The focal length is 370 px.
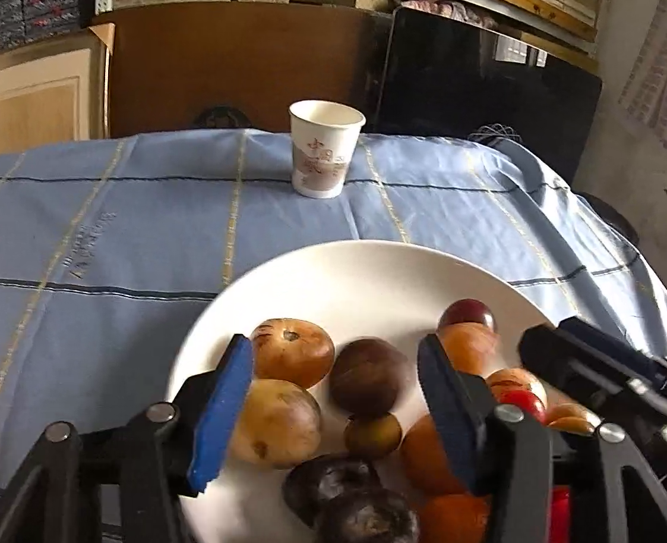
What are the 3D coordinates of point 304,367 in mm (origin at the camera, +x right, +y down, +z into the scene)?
(-14, 49, 182)

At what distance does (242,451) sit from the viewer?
151 millimetres

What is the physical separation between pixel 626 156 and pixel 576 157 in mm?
241

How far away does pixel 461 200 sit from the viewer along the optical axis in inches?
16.20

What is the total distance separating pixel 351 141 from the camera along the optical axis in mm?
332

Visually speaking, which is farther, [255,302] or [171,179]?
[171,179]

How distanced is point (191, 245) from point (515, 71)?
1244 mm

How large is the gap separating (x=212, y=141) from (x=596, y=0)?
1.696 meters

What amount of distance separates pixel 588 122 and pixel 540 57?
15.67 inches

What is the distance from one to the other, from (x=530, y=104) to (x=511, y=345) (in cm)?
124.3

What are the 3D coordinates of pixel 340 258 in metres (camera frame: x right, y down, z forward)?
(0.005, -0.009, 0.255)

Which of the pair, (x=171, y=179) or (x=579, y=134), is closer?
(x=171, y=179)

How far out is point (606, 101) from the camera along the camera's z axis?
3.622 ft

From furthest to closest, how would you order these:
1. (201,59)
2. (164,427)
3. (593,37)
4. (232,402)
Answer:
(593,37), (201,59), (232,402), (164,427)

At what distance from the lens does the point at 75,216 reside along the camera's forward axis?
0.940 feet

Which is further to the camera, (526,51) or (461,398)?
(526,51)

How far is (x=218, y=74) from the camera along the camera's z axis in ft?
3.155

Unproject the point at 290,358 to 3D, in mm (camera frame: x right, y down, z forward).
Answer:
(-22, 44, 180)

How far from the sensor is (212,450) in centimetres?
7.7

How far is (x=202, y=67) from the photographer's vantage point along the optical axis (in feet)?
3.067

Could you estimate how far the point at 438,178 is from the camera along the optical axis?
0.442 m

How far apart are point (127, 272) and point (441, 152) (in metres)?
0.422

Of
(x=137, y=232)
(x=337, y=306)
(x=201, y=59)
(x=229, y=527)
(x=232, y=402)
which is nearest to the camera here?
(x=232, y=402)
